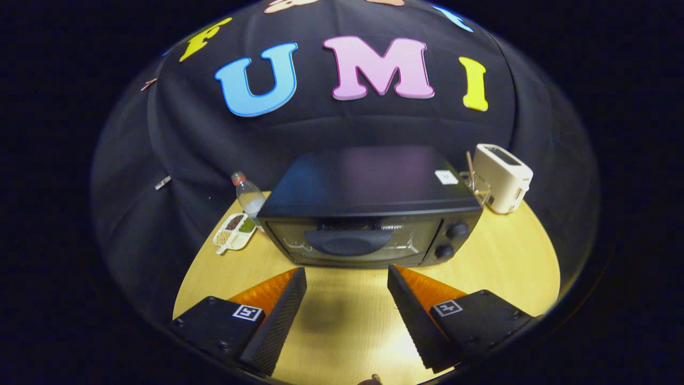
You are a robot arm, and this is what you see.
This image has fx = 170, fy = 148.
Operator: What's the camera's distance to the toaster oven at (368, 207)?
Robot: 22.6 centimetres
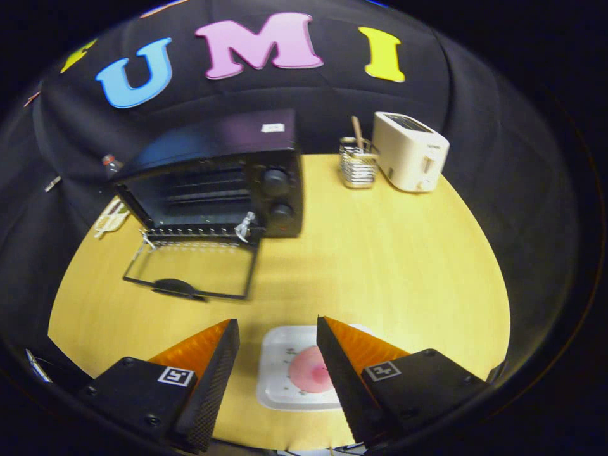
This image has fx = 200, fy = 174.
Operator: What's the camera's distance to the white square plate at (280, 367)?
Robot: 20.4 centimetres
